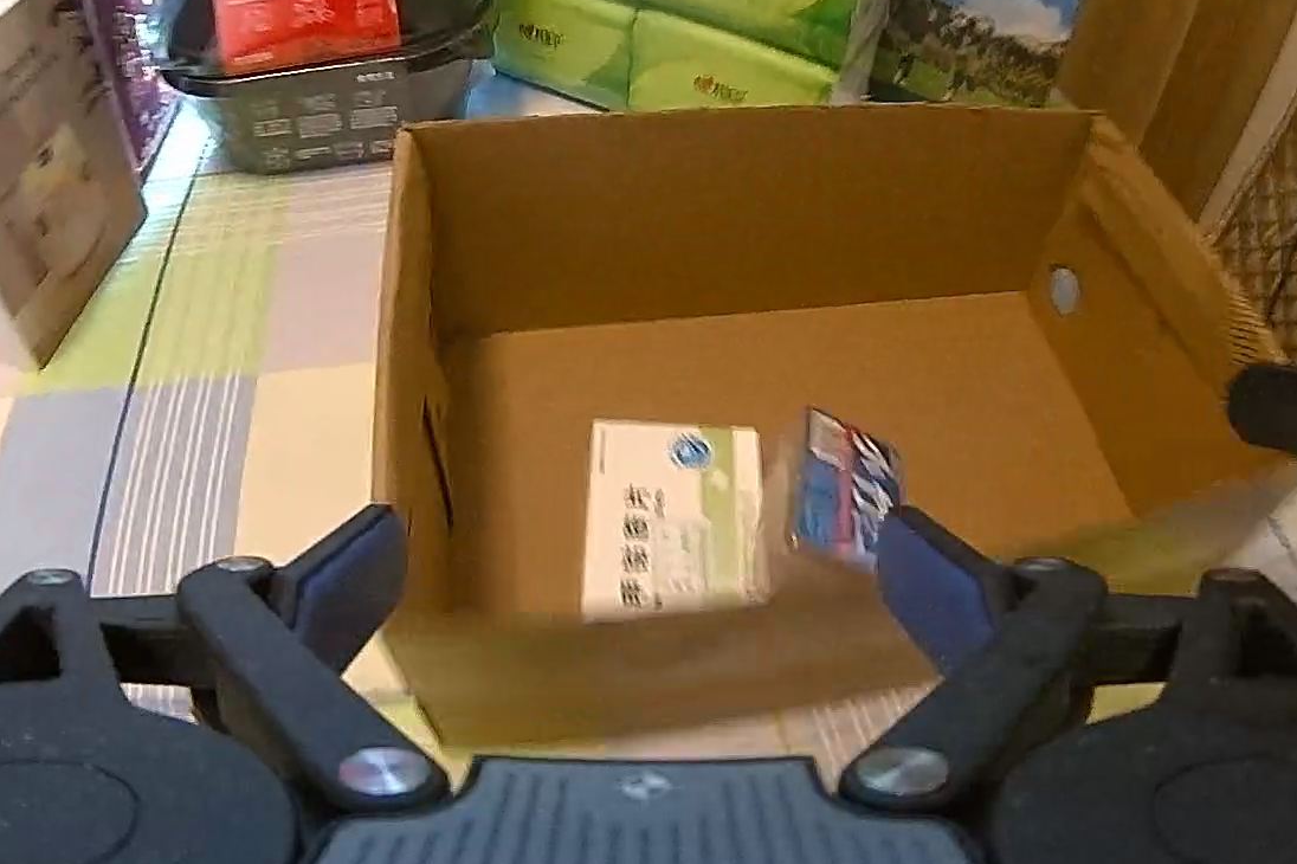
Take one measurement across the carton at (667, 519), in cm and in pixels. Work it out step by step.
Real size ≈ 7.3 cm
Opposite edges: (586, 519), (765, 519)
Size in pixels = 765 − 586 = 179 px
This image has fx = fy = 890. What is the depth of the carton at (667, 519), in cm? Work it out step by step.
Depth = focal length × real size / size in pixels = 890 × 7.3 / 179 = 36.3 cm
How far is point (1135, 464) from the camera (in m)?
0.384
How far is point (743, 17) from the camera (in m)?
0.483
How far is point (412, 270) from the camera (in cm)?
31.0
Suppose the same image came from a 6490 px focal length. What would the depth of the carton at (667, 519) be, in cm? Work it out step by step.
Depth = focal length × real size / size in pixels = 6490 × 7.3 / 179 = 264.7 cm
